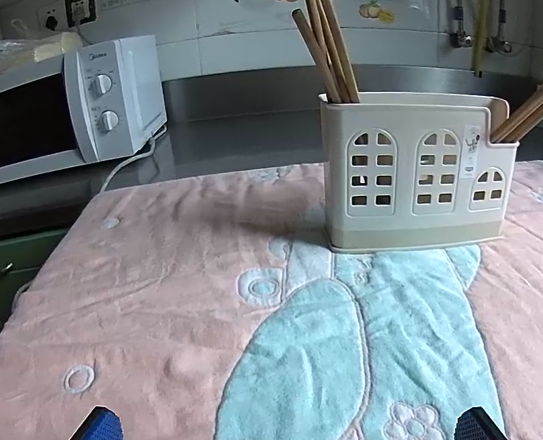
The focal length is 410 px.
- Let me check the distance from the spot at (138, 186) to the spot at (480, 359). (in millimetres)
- Approx. 530 mm.
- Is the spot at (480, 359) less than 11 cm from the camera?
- No.
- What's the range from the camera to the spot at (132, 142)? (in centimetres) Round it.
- Approx. 78 cm.
